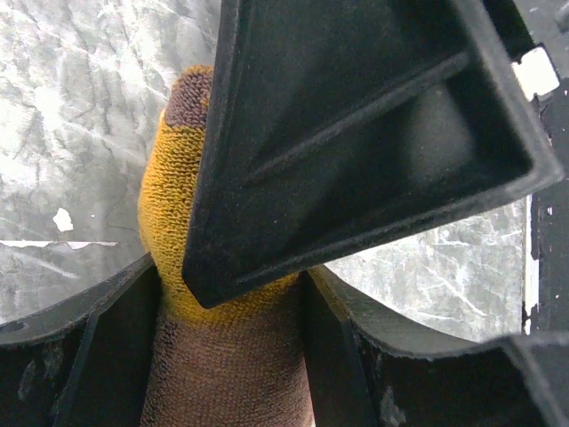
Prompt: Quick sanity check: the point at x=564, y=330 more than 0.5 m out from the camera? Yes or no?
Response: No.

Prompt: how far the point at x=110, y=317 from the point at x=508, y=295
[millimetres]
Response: 235 mm.

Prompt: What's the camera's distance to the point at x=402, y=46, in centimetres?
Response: 6.5 cm.

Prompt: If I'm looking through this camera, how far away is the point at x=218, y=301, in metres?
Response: 0.094 m.

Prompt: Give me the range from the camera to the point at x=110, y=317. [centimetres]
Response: 8.6 cm.

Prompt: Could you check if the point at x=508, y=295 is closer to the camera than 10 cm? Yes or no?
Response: No.

